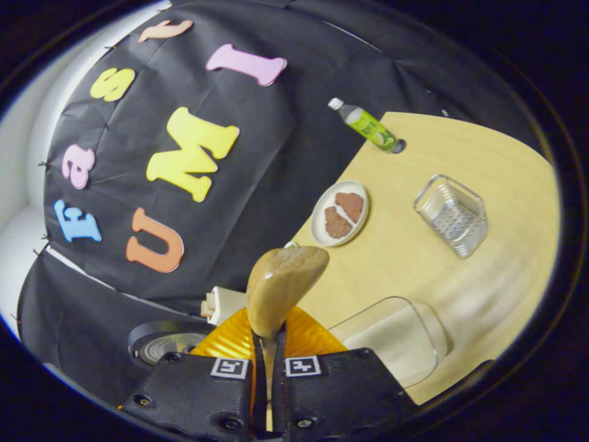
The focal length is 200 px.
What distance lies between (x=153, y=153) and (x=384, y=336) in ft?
3.155

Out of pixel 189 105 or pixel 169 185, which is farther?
pixel 169 185

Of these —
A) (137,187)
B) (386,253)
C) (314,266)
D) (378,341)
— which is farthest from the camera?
(137,187)

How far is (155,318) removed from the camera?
0.751m

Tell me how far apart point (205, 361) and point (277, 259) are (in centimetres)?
6.1

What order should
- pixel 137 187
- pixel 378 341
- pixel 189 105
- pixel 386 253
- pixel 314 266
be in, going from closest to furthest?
pixel 314 266
pixel 378 341
pixel 386 253
pixel 189 105
pixel 137 187

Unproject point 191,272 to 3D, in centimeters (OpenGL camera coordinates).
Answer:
(-49.2, -28.5, -82.7)

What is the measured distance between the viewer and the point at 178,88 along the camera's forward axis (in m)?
0.476

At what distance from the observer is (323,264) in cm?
8.3

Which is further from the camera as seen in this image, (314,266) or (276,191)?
(276,191)

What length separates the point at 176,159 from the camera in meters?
0.623

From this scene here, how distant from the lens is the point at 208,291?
0.886 meters

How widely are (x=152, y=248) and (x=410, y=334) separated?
99.9cm

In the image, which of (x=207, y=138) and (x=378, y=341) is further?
(x=207, y=138)

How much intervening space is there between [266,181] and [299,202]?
0.165 metres

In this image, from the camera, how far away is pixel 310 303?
19.77 inches

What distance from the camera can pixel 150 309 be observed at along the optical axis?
741 mm

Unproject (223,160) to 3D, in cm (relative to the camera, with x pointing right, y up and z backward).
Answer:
(-25.8, 26.0, -66.6)

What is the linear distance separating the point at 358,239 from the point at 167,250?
795 mm

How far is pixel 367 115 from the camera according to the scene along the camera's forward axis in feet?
1.278

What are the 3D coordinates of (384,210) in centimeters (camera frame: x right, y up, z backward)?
(22.1, 2.8, -44.0)

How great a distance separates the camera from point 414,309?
0.269 meters

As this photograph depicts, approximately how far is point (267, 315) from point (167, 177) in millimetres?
778
